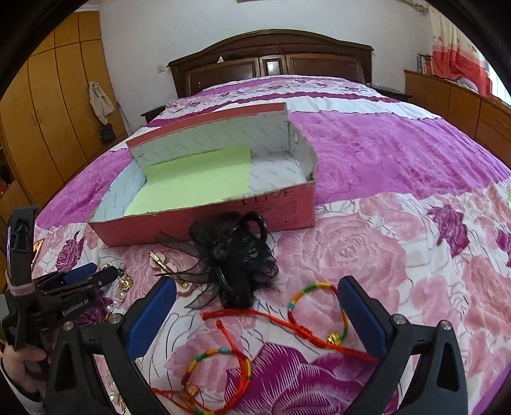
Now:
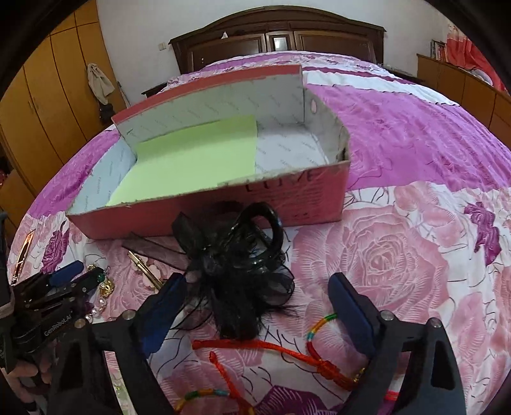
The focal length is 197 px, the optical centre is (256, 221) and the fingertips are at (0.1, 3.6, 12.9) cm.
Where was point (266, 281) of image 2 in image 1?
[256, 267]
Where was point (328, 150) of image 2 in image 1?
[306, 173]
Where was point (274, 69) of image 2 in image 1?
[264, 107]
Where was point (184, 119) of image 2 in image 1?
[190, 147]
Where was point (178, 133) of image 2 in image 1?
[184, 159]
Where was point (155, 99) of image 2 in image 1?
[166, 129]
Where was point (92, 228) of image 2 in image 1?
[111, 234]
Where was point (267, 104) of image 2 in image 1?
[258, 136]
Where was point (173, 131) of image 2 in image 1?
[180, 157]
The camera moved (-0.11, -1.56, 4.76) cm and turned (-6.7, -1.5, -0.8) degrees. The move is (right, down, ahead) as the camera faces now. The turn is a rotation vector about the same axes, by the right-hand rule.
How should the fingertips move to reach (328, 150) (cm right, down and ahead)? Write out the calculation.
Same point in image 1: (306, 173)
Lens distortion: too large to triangulate
Depth ~ 16.8 cm
Right of the camera ~ 6.8 cm
Down from the camera ~ -6.7 cm
Offset = (right, down, depth) - fingertips = (6.8, -6.7, 16.8) - (0.1, 3.6, 12.9) = (6.7, -10.3, 3.9) cm
If I closed now, would that point be between the fingertips? no
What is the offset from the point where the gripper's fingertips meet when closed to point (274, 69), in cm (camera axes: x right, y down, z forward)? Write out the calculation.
Same point in image 1: (264, 107)
Lens distortion: too large to triangulate
Depth ~ 16.5 cm
Right of the camera ~ 2.0 cm
Down from the camera ~ -16.5 cm
Offset = (right, down, depth) - fingertips = (2.0, -16.5, 16.5) - (0.1, 3.6, 12.9) = (1.9, -20.1, 3.6) cm
If I closed now, would that point be between the fingertips? no
